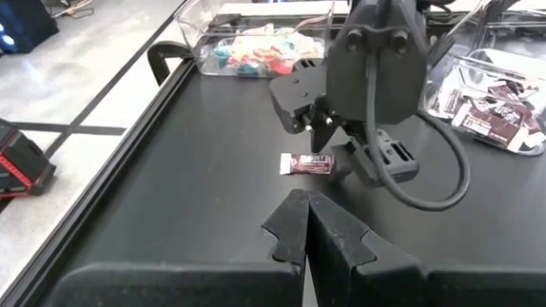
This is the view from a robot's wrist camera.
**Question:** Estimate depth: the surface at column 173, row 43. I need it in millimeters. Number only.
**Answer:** 565

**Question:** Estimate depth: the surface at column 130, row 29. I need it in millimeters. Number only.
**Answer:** 2892

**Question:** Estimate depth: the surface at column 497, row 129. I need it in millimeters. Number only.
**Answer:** 374

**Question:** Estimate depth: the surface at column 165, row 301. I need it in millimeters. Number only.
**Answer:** 36

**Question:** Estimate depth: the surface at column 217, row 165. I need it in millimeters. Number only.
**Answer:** 407

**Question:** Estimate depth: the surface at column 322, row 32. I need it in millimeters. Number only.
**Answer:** 533

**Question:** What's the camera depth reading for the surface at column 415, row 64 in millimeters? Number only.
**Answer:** 173

